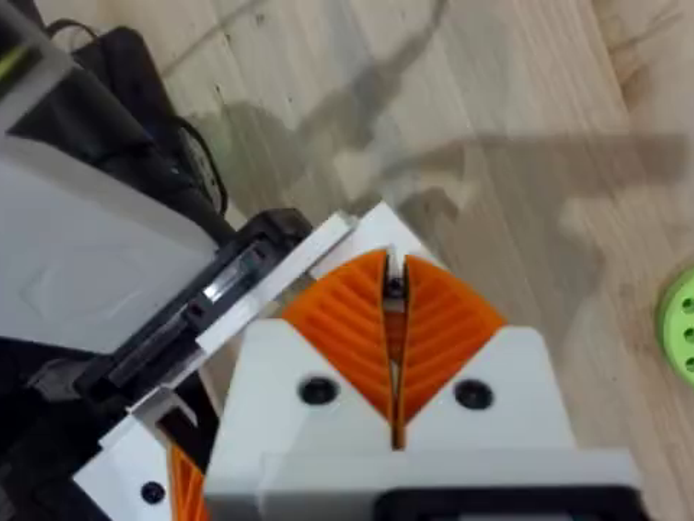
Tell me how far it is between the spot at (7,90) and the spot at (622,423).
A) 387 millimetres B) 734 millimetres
A
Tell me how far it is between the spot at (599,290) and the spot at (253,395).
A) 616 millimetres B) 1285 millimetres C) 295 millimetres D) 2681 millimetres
C
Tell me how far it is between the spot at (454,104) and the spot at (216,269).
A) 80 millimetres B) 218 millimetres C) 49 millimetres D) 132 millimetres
B
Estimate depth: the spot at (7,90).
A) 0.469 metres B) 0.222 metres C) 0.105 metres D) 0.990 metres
C
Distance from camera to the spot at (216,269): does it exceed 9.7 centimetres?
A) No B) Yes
B
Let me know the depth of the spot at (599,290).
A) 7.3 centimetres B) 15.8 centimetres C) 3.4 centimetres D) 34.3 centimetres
D
